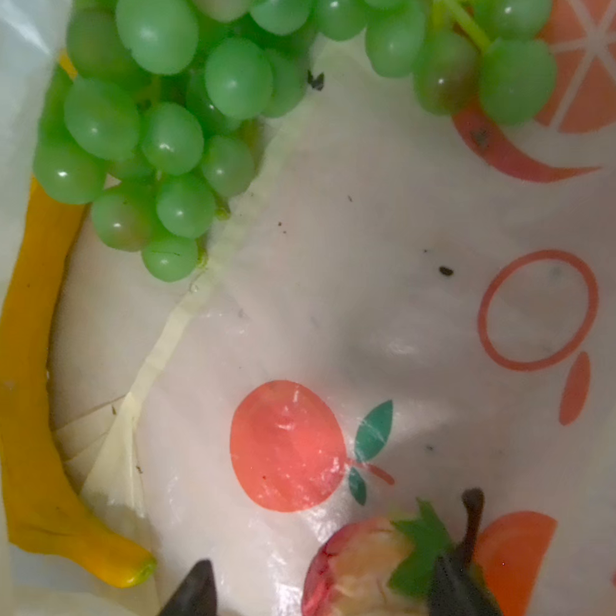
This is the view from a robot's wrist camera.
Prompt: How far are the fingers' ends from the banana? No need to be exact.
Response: Roughly 13 cm.

